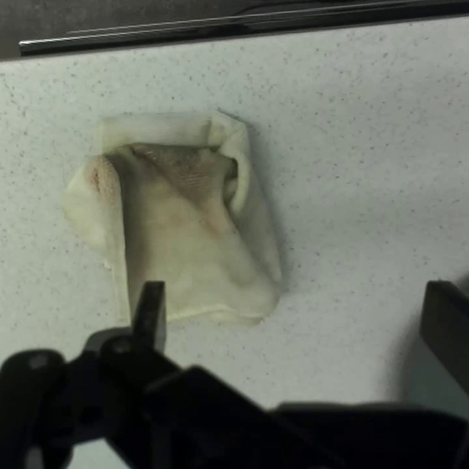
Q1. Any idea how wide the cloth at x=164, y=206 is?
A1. ~5.7 inches.

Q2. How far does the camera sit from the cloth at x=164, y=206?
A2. ~12.8 inches.

